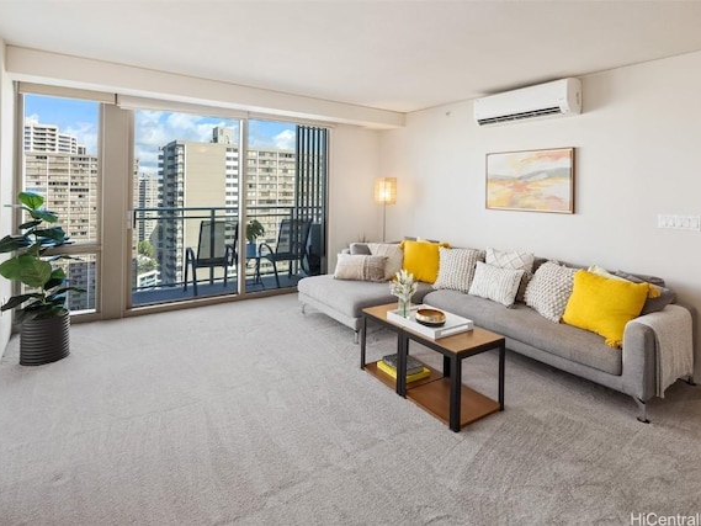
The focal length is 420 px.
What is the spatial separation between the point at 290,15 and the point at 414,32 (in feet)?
2.76

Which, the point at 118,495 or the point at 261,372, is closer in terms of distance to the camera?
the point at 118,495

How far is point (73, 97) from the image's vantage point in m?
3.84

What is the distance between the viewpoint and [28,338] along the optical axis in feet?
10.3

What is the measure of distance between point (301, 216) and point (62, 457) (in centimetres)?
412

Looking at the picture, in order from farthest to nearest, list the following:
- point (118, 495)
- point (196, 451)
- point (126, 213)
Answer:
point (126, 213) → point (196, 451) → point (118, 495)

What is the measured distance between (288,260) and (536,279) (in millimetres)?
3297

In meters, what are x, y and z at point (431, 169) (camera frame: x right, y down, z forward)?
(1.00, -1.16, 5.23)

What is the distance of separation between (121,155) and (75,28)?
1536 mm

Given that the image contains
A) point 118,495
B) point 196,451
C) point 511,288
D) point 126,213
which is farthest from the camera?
point 126,213

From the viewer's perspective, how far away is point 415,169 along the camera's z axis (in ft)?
17.9

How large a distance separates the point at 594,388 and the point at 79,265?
15.6 feet

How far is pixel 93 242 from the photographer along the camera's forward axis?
4245 mm

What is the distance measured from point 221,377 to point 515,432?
6.55 feet

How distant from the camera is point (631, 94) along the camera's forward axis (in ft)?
11.3

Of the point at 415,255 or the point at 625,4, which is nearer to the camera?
the point at 625,4

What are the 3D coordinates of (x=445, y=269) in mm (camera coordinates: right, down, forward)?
(970, 63, 4342)

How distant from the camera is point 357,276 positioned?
447 centimetres

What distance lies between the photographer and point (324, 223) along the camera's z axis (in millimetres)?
5866

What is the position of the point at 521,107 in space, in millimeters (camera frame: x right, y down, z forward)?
(1588, -1444, 3951)

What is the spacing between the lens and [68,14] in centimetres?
262

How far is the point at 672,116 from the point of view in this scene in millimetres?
3209

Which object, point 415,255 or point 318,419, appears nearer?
point 318,419
